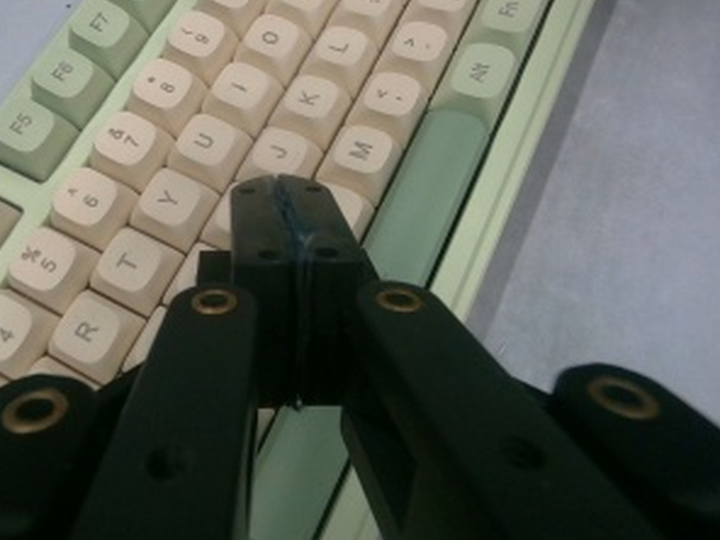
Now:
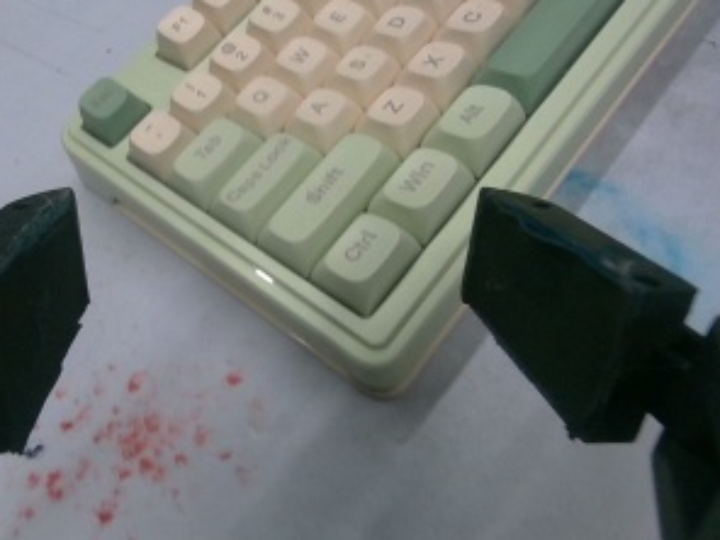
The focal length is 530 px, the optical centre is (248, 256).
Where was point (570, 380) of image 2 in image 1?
on the gripper
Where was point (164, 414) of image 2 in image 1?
out of view
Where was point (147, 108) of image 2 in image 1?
out of view
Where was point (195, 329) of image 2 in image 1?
out of view
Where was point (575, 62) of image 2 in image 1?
[343, 482]
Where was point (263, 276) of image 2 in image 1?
out of view
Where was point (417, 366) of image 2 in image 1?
out of view
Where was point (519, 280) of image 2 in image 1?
on the gripper
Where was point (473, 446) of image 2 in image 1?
out of view
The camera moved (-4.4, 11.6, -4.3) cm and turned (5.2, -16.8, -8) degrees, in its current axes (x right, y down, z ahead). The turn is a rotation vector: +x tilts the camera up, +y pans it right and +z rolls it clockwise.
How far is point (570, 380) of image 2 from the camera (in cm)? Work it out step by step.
Match in image 1: it moves with the camera, so can't triangulate
Depth ≈ 7.8 cm
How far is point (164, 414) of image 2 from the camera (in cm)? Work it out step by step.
Match in image 1: out of view, so can't triangulate
Depth ≈ 15.2 cm
